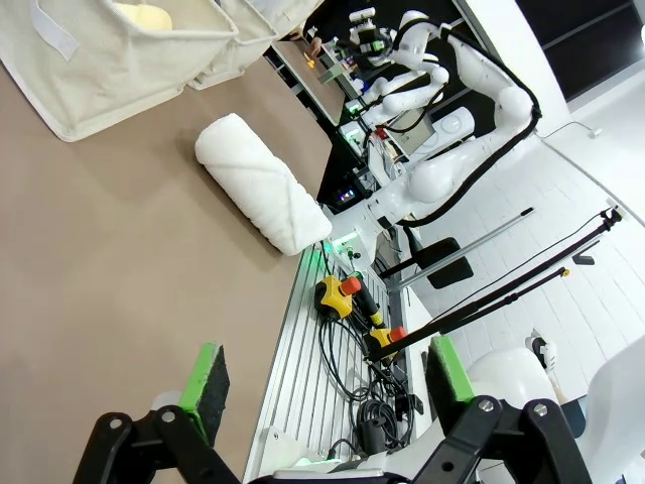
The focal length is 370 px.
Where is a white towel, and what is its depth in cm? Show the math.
Location: (257, 182)
Opposite edges: (210, 125), (311, 244)
Size in the image = √((311 - 210)² + (244 - 125)²) = 156 px
Actual size ≈ 20.9 cm
Distance = focal length × actual size / size in the image = 370 × 20.9 / 156 = 49.6 cm
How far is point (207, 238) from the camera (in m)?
0.408
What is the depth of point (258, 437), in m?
0.477
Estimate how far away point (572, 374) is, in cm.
160.5
